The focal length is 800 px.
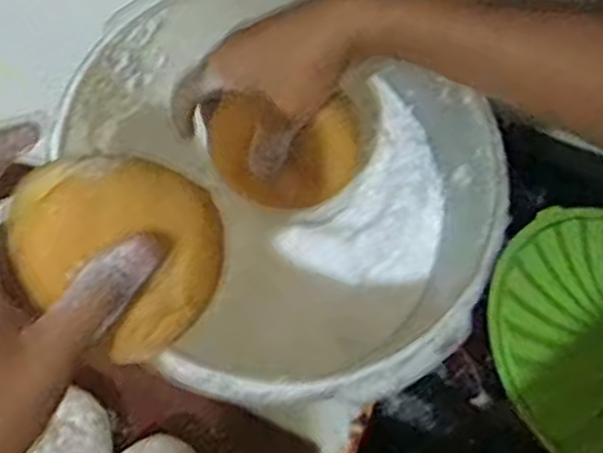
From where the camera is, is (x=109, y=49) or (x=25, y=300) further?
(x=109, y=49)

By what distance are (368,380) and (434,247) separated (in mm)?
140

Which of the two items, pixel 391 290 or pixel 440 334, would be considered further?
pixel 391 290

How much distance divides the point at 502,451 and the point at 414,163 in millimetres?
299

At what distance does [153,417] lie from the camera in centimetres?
59.5

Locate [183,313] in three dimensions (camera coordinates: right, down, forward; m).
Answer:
(-0.049, 0.036, 0.329)

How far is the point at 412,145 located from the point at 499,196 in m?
0.088

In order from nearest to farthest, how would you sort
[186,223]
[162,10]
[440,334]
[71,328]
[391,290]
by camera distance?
[71,328], [186,223], [440,334], [162,10], [391,290]

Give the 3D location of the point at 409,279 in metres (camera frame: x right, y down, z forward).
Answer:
(0.067, 0.033, 0.534)

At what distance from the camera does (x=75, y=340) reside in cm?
28.3

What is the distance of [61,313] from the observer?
0.281 m

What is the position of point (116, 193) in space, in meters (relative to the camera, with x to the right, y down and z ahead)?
(-0.071, -0.012, 0.298)

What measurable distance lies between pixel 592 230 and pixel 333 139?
0.388 metres

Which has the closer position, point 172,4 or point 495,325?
point 172,4

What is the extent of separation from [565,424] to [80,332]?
0.522 metres

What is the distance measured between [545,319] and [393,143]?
280mm

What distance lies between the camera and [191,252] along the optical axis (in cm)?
32.2

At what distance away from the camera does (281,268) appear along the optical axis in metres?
0.545

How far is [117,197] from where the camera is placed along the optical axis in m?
0.298

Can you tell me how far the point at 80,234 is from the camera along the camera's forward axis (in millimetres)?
294

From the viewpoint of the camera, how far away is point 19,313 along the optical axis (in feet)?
0.932

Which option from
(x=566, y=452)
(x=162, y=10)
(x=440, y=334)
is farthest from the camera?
(x=566, y=452)

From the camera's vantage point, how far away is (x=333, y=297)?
21.29 inches
